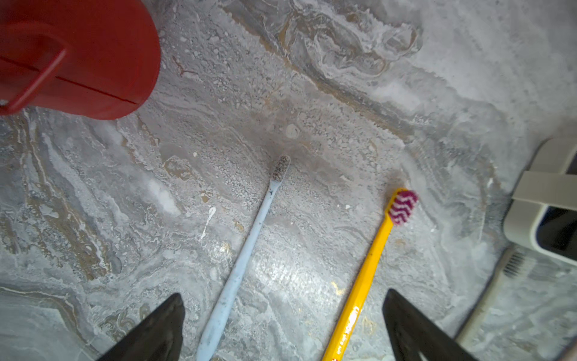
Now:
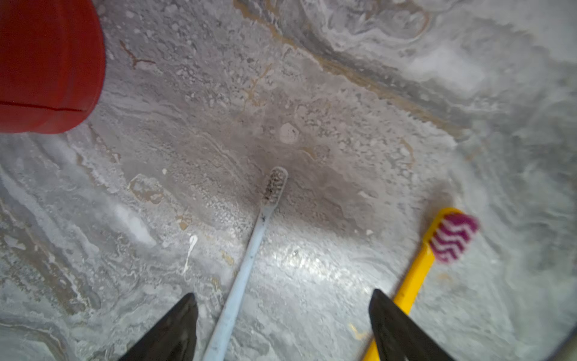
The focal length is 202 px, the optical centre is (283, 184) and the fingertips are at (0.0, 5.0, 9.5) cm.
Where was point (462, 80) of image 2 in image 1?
[406, 103]
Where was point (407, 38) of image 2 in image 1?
[372, 75]
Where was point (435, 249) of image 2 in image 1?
[392, 215]
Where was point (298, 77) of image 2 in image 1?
[301, 92]
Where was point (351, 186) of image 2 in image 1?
[335, 171]
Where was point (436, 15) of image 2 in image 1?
[390, 62]
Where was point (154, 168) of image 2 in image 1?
[187, 152]
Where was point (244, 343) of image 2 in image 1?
[246, 302]
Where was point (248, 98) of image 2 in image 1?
[264, 104]
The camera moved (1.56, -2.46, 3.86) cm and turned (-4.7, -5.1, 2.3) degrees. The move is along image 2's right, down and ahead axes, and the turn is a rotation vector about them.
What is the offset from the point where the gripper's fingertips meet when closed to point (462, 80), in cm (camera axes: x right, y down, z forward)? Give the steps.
Match in image 1: (406, 103)
Lens distortion: small
Corrected for the turn = (406, 103) rotated by (4.7, 5.1, -2.3) degrees = (434, 71)
Disparity in x = 434 − 462 = -28 px
Pixels from centre = 434 − 283 = 151 px
Depth = (focal length × move right − pixels from centre × move ahead) ÷ disparity = (202 × 1.56 − 151 × 3.86) ÷ (-28) = (315.12 − 582.86) ÷ (-28) = -267.74 ÷ (-28) = 9.6 cm
Right of the camera ≈ 8.5 cm
Down from the camera ≈ -4.6 cm
Offset = (right, down, depth) − fingertips = (8.5, -4.6, 9.6) − (0.0, 5.0, 9.5) = (8.5, -9.6, 0.1) cm
Is that point where the fingertips would close? no
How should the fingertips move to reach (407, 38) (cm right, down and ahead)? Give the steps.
Match in image 1: (372, 75)
Lens distortion: small, but non-square pixels can throw off triangulation
Depth ≈ 9.5 cm
Right of the camera ≈ 5.9 cm
Down from the camera ≈ -6.4 cm
Offset = (right, down, depth) − fingertips = (5.9, -6.4, 9.5) − (0.0, 5.0, 9.5) = (5.9, -11.4, 0.0) cm
Is that point where the fingertips would close? no
